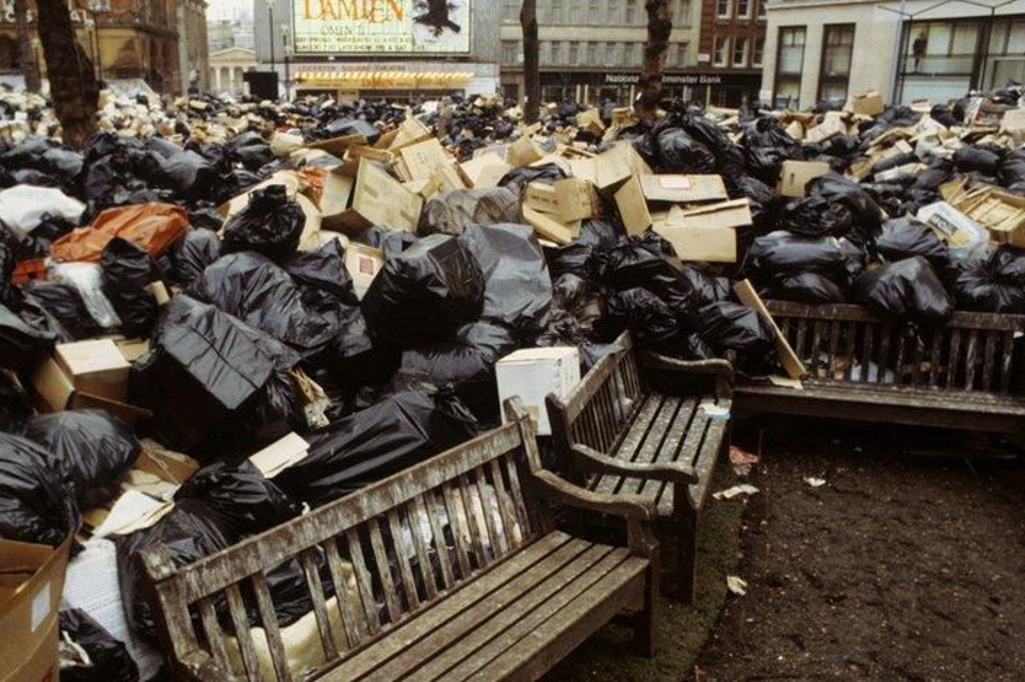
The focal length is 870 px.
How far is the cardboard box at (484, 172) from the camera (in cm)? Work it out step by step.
Edges: (459, 166), (510, 166)
Actual size ≈ 41.1 cm
Size in the image = 510 - 459 = 51 px
Distance from the camera = focal length × actual size / size in the image = 870 × 41.1 / 51 = 701.1 cm
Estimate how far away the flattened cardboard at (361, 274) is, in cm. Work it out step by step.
Edges: (359, 243), (359, 299)
Actual size ≈ 31.0 cm
Size in the image = 299 - 243 = 56 px
Distance from the camera = focal length × actual size / size in the image = 870 × 31.0 / 56 = 481.6 cm
